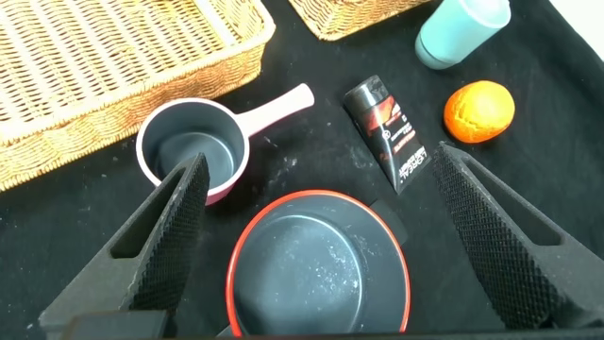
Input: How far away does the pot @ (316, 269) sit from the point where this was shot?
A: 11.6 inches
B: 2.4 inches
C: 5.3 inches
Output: A
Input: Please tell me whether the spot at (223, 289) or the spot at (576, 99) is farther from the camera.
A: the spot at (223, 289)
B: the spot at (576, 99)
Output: B
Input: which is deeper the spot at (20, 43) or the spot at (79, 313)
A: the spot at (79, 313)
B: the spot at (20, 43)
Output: B
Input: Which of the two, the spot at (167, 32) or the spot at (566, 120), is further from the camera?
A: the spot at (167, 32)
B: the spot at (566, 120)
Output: B
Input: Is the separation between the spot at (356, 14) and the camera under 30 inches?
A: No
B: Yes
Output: B
